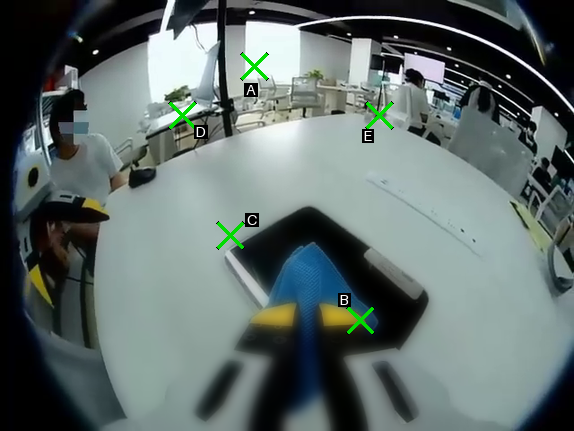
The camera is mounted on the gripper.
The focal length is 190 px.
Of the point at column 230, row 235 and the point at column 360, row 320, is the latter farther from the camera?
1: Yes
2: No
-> 2
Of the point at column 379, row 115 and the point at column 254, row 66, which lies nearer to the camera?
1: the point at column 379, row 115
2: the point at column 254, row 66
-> 1
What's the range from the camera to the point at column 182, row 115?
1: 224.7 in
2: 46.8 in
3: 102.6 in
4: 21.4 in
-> 4
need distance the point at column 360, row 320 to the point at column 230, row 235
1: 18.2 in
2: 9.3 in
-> 2
